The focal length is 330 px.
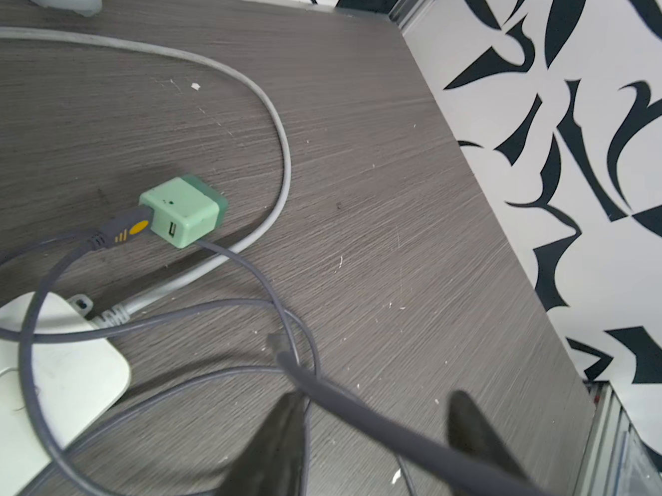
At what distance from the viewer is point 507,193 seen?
23.04 inches

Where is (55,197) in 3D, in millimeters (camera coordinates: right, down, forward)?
(-183, -33, 246)

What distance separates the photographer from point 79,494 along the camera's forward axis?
21.3cm

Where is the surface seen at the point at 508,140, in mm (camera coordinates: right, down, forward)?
(317, -179, 551)

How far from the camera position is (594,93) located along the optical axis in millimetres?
439

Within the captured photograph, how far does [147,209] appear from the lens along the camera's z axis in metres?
0.233

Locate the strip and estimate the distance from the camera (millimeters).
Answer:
(11,392), 189 millimeters

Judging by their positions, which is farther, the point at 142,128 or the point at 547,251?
the point at 547,251

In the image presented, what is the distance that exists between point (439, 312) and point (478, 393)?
103mm

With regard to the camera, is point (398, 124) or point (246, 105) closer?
point (246, 105)

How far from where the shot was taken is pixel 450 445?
0.077 m

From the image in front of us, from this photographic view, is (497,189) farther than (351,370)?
Yes

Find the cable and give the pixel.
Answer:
(372, 417)

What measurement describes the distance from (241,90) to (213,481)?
321 millimetres

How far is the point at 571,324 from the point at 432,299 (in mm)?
370

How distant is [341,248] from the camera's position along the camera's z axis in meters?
0.361

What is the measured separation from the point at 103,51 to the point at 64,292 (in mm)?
189

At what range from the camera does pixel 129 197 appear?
27.0 cm

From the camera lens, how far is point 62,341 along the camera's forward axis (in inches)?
7.98
